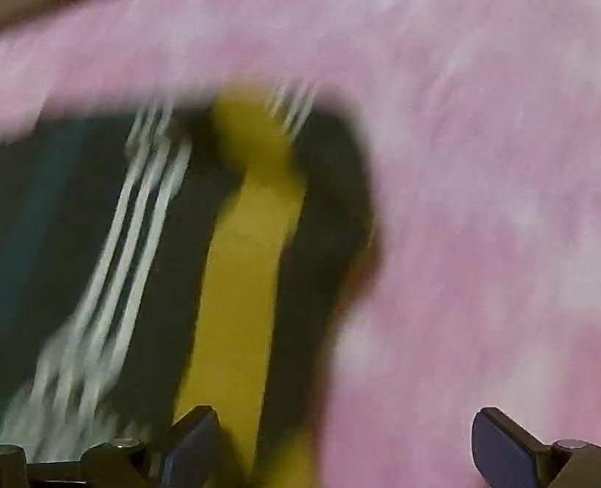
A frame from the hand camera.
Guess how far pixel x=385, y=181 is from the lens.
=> 266 millimeters
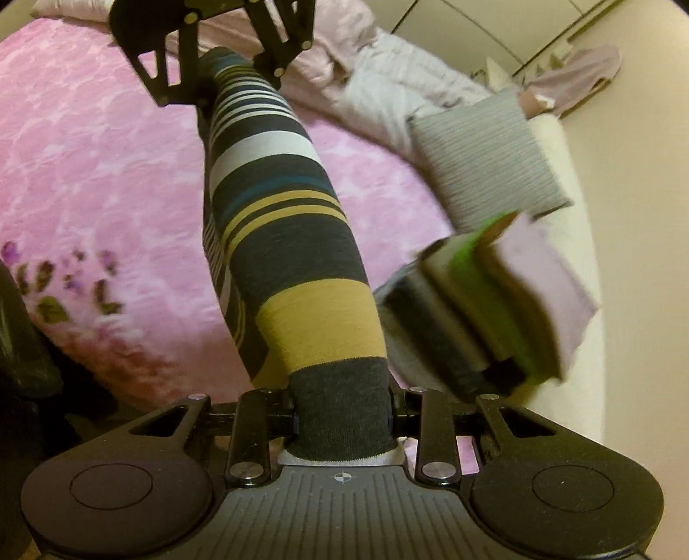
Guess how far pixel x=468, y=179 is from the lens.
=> 863 millimeters
